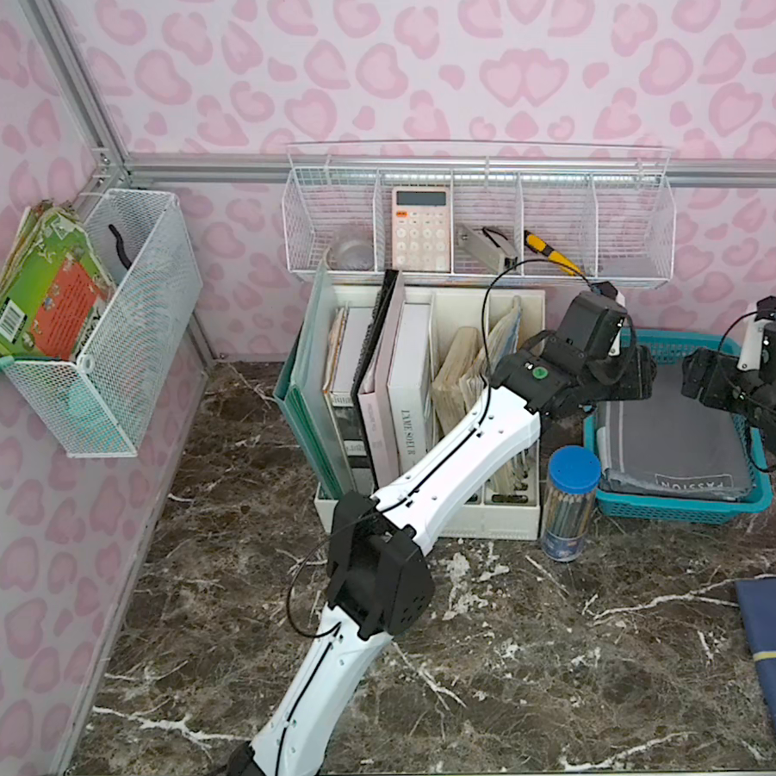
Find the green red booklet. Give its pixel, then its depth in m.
(52, 286), 0.745 m
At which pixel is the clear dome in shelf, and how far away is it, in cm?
(356, 255), 99.9 cm
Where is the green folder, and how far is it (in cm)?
(308, 394), 77.6 cm
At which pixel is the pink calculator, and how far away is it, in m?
(420, 214), 0.965 m
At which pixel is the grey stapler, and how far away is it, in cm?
(487, 245), 100.9 cm
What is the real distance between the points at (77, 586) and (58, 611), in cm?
4.3
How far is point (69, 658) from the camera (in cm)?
87.1
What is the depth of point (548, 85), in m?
0.900
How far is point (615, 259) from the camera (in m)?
1.033
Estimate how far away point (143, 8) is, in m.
0.818
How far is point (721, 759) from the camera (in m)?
0.789
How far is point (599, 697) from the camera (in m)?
0.836
